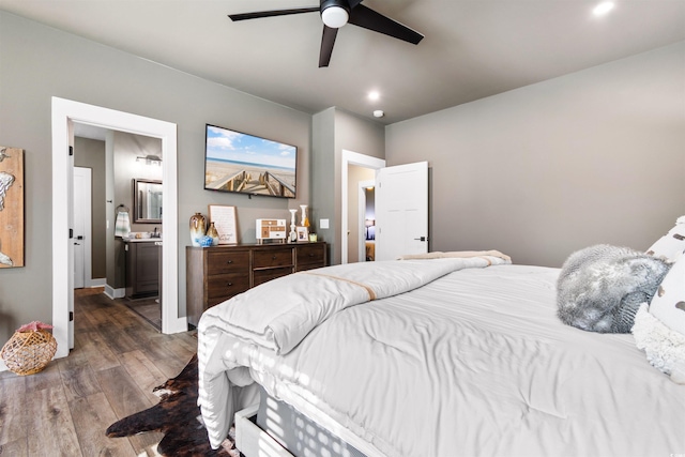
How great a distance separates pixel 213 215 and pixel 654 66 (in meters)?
4.52

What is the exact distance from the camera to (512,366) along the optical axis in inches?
30.2

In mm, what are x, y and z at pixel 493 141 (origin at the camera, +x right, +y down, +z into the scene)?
(1873, -1072, 3918)

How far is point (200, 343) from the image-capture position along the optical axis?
1331 mm

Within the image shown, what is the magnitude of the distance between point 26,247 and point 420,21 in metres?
3.55

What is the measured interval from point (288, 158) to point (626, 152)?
11.9 feet

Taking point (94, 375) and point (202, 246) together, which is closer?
point (94, 375)

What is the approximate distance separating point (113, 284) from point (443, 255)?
499cm

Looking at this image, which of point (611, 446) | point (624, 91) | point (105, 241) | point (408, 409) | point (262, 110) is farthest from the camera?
point (105, 241)

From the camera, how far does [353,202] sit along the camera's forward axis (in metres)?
6.67

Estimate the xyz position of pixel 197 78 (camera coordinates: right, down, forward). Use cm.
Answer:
(-155, -160, 338)

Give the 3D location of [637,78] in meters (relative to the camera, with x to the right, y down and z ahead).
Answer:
(2.77, -1.41, 2.98)

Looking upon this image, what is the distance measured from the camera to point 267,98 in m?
3.94

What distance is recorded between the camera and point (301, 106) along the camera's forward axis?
13.8 feet

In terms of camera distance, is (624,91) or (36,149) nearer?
(36,149)

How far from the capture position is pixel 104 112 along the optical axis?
9.24ft

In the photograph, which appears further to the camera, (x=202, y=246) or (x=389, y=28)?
(x=202, y=246)

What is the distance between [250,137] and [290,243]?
135cm

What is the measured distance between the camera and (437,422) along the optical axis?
28.2 inches

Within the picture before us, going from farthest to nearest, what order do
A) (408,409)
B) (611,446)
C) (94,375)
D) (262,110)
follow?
1. (262,110)
2. (94,375)
3. (408,409)
4. (611,446)

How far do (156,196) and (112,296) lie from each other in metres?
1.70

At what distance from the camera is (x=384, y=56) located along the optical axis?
2.97 meters

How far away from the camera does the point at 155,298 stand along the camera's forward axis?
4812 millimetres
